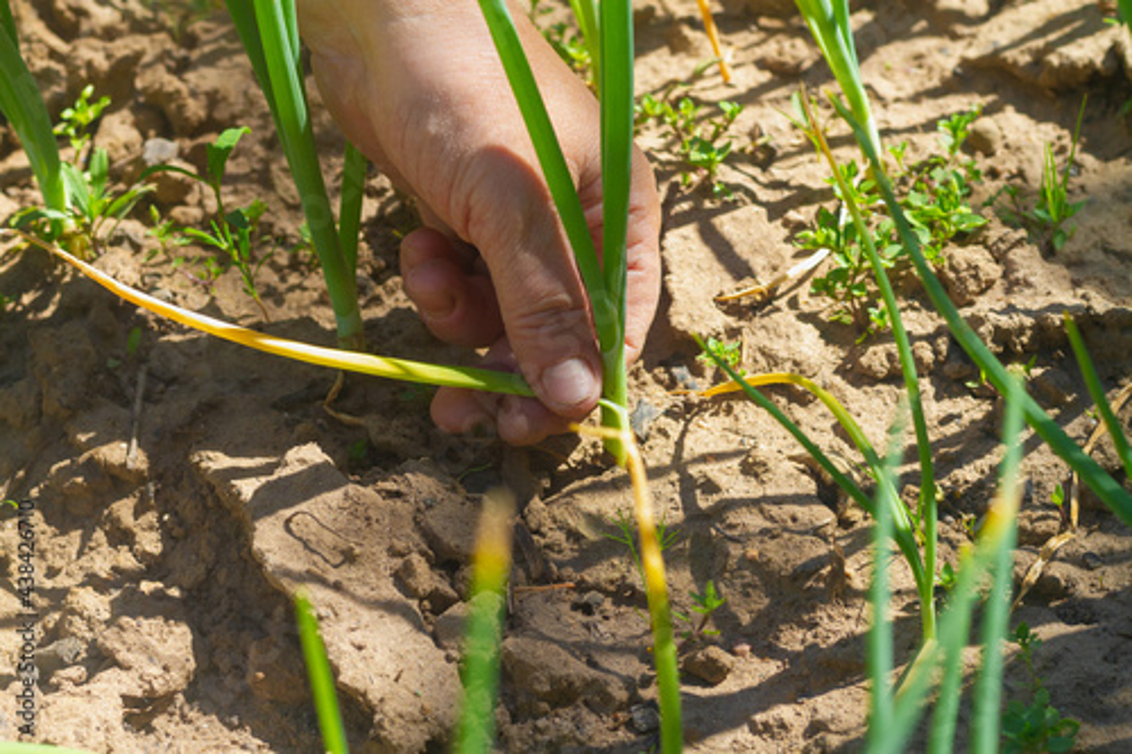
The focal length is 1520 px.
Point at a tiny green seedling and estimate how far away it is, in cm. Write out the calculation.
Pixel: (920, 207)
Edge pixels: (825, 295), (979, 107)
Size in pixels = √((979 − 825)² + (295 − 107)²) = 243 px
Actual size ≈ 6.0 cm
Depth = focal length × actual size ÷ size in pixels = 1520 × 6.0 ÷ 243 = 37.5 cm
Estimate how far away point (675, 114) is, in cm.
41.4
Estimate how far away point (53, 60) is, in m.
0.44
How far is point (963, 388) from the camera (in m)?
0.35
